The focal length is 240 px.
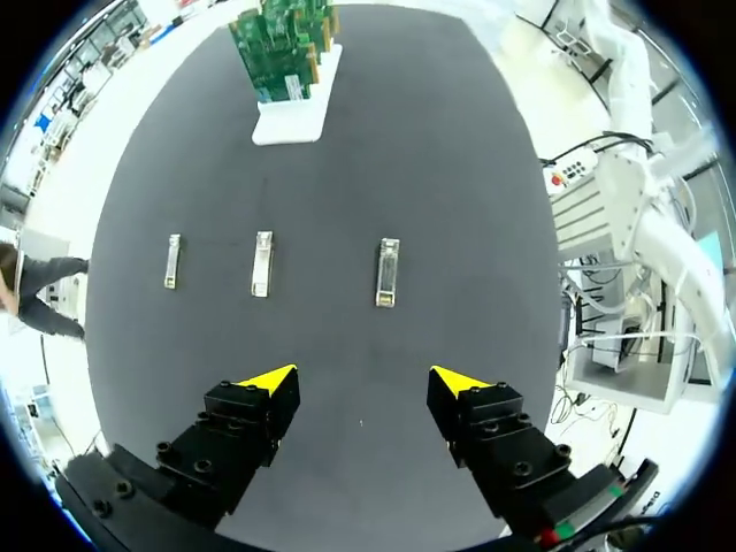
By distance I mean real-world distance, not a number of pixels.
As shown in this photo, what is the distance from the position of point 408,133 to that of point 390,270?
0.160m

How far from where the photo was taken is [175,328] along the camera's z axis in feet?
0.612

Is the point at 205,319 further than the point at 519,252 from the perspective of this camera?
No

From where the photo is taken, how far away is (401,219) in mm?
217

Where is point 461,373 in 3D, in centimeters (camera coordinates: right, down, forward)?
(8.2, 8.4, 19.7)

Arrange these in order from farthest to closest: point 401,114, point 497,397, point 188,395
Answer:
1. point 401,114
2. point 188,395
3. point 497,397

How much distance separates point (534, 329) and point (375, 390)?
17.2cm

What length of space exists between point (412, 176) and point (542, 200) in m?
0.171

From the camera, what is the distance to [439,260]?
21.3 centimetres

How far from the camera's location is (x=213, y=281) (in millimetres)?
198

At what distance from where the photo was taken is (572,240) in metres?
0.474

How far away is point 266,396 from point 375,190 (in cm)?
19.9

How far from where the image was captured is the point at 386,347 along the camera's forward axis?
0.198 meters

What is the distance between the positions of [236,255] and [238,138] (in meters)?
0.152

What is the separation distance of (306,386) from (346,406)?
3.8 cm

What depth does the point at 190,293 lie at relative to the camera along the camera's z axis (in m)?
0.194

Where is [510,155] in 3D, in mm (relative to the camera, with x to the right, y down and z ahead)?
(176, -157, 240)

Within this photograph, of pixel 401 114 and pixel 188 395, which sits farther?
pixel 401 114

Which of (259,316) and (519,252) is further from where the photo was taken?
(519,252)

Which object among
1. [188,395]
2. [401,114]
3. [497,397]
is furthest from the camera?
[401,114]

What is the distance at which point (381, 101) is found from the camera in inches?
9.45

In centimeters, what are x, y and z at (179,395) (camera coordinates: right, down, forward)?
(-20.2, 12.2, 17.5)

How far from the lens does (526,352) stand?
0.203 metres
